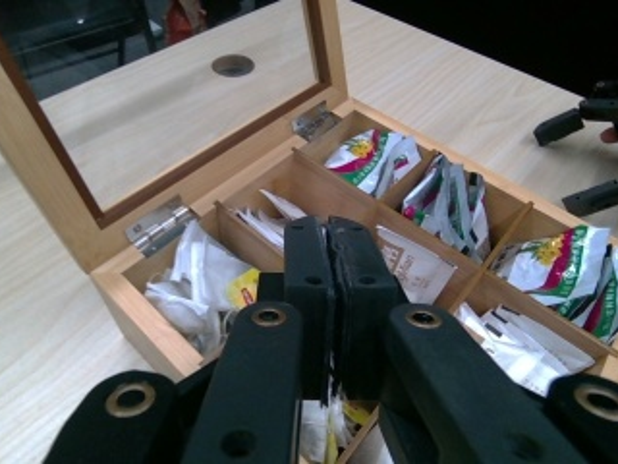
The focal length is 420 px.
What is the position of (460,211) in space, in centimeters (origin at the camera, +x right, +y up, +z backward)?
(9.1, 1.2, -25.7)

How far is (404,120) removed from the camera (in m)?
0.440

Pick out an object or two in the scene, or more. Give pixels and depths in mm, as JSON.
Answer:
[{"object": "bag", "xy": [319, 428], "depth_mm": 192}]

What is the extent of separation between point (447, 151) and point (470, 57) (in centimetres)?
30.6

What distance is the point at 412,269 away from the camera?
25.3 centimetres

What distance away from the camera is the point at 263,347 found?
65mm

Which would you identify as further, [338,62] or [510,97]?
[510,97]

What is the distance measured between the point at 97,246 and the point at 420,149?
8.66 inches

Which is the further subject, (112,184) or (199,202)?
(199,202)

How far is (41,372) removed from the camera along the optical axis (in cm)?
25.1

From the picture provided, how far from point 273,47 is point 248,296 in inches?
6.42

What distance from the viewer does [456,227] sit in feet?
0.826

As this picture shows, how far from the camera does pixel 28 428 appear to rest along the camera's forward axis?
231mm

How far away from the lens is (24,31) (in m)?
0.167

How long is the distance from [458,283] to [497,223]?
72 millimetres

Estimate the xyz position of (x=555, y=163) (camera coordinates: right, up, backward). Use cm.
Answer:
(23.9, 6.7, -41.7)

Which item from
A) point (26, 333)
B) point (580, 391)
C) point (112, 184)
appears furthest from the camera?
point (26, 333)

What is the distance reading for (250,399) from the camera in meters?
0.055
